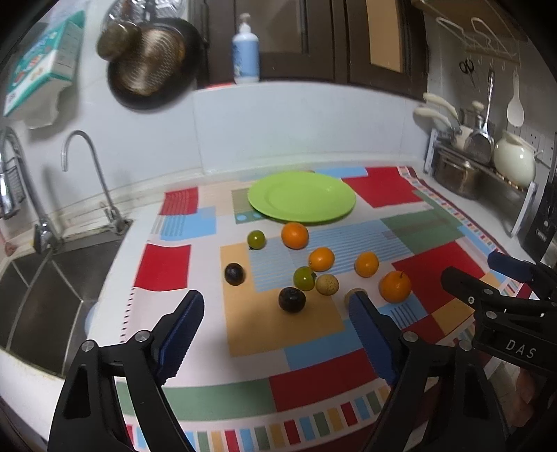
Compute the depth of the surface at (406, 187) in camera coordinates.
48.9cm.
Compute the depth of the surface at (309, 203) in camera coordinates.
41.4cm.
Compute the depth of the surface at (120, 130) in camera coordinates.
35.3cm.
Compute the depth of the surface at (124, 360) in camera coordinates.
5.3cm.
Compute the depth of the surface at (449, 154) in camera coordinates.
44.6cm.
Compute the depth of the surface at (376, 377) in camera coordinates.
15.8cm.
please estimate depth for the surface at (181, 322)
The surface at (181, 322) sits about 8.1cm away.
